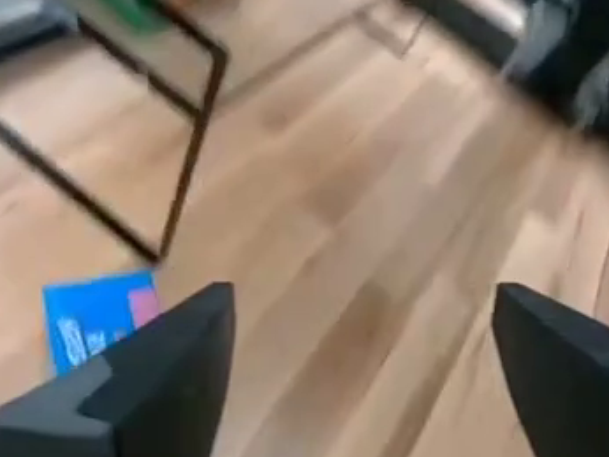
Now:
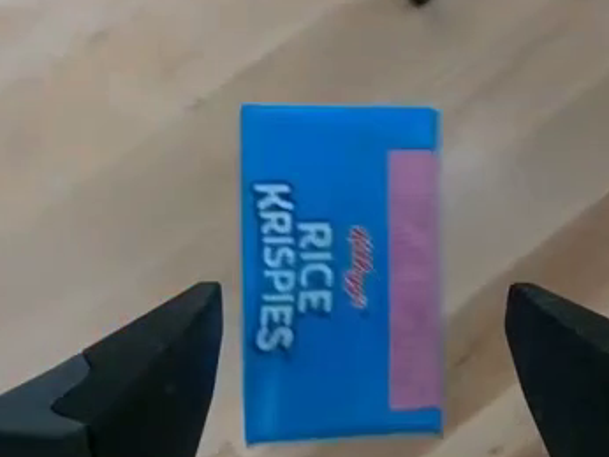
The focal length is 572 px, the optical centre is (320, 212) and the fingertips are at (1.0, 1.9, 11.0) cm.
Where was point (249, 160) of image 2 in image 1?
[51, 311]
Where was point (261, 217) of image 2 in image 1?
[63, 338]
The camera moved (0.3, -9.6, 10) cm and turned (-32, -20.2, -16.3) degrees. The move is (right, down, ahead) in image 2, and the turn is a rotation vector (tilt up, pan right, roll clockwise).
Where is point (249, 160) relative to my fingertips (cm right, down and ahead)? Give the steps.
In image 1: (51, 311)
Lens distortion: small
Without the rotation = (51, 311) rotated by (32, 20.2, 16.3) degrees = (289, -67)
Shift in y = -67 - 160 = -227 px
Pixels from centre = -67 - 212 = -279 px
Depth = (focal length × move down - pixels from centre × move ahead) / shift = (572 × (-9.6) - (-279) × 10) / (-227) = (-5491.2 - (-2790)) / (-227) = -2701.2 / (-227) = 11.9 cm
Right of the camera = (x - centre x) × depth / focal length = (249 - 320) × 11.9 / 572 = -1.5 cm
Down from the camera = (y - centre y) × depth / focal length = (160 - 212) × 11.9 / 572 = -1.1 cm
Offset = (right, down, depth) - fingertips = (-1.5, -1.1, 11.9) - (1.0, 1.9, 11.0) = (-2.5, -3.0, 0.9) cm
Would the fingertips close on that exact spot? no
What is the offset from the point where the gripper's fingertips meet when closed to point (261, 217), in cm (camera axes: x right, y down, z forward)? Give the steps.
In image 1: (63, 338)
Lens distortion: small
Without the rotation = (63, 338) rotated by (32, 20.2, 16.3) degrees = (296, -36)
Shift in y = -36 - 217 = -253 px
Pixels from centre = -36 - 212 = -248 px
Depth = (focal length × move down - pixels from centre × move ahead) / shift = (572 × (-9.6) - (-248) × 10) / (-253) = (-5491.2 - (-2480)) / (-253) = -3011.2 / (-253) = 11.9 cm
Right of the camera = (x - centre x) × depth / focal length = (261 - 320) × 11.9 / 572 = -1.2 cm
Down from the camera = (y - centre y) × depth / focal length = (217 - 212) × 11.9 / 572 = 0.1 cm
Offset = (right, down, depth) - fingertips = (-1.2, 0.1, 11.9) - (1.0, 1.9, 11.0) = (-2.2, -1.8, 0.9) cm
Would the fingertips close on that exact spot? maybe
